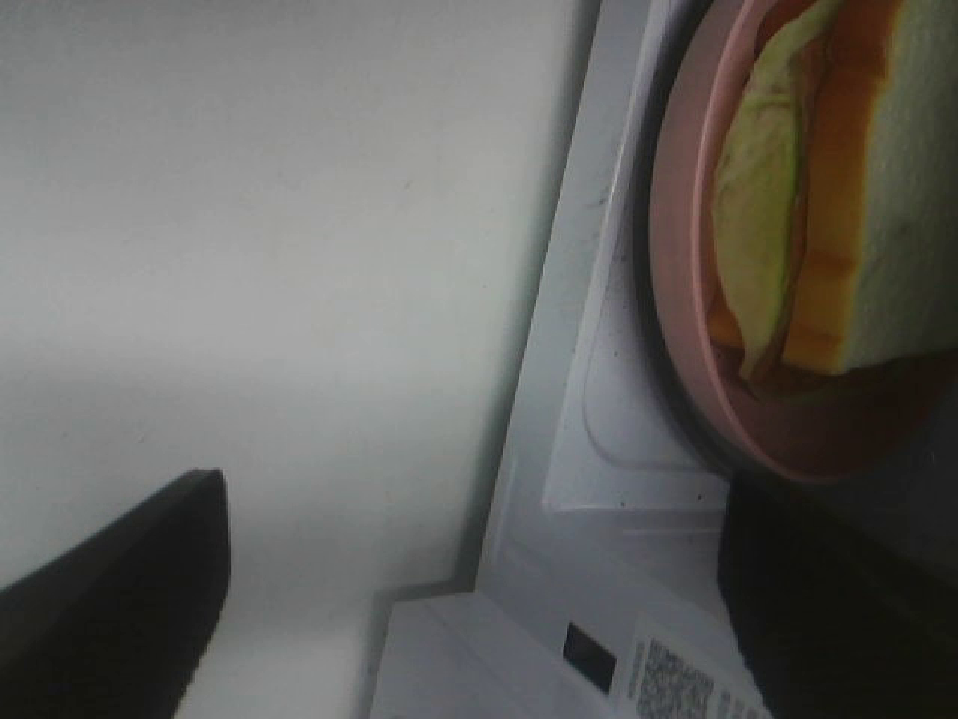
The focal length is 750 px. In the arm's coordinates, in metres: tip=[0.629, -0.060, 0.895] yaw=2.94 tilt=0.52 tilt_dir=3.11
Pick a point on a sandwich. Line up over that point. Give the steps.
Sandwich: at (846, 180)
Going straight down, the gripper lands at: (243, 315)
Offset right in the image: about 0.197 m
Offset up in the image: about 0.042 m
Image right, in the arm's axes = (cos(yaw), sin(yaw)) = (cos(2.94), sin(2.94)) = (-0.980, 0.200)
Image up, in the arm's axes = (-sin(yaw), cos(yaw)) = (-0.200, -0.980)
Move = offset right * image right + offset up * image up = 0.197 * (-0.980, 0.200) + 0.042 * (-0.200, -0.980) = (-0.201, -0.002) m
New position = tip + move = (0.629, -0.060) + (-0.201, -0.002) = (0.428, -0.062) m
Length of the move = sqrt((-0.201)^2 + (-0.002)^2) = 0.201 m
Lined up before the move (within 0.02 m)? 0.201 >= 0.02, so no
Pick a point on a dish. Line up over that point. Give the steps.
Dish: at (683, 315)
Going straight down, the gripper lands at: (243, 315)
Offset right in the image: about 0.125 m
Offset up in the image: about 0.001 m
Image right, in the arm's axes = (cos(yaw), sin(yaw)) = (cos(2.94), sin(2.94)) = (-0.980, 0.200)
Image up, in the arm's axes = (-sin(yaw), cos(yaw)) = (-0.200, -0.980)
Move = offset right * image right + offset up * image up = 0.125 * (-0.980, 0.200) + 0.001 * (-0.200, -0.980) = (-0.123, 0.024) m
New position = tip + move = (0.629, -0.060) + (-0.123, 0.024) = (0.506, -0.036) m
Length of the move = sqrt((-0.123)^2 + 0.024^2) = 0.125 m
Lined up before the move (within 0.02 m)? 0.125 >= 0.02, so no
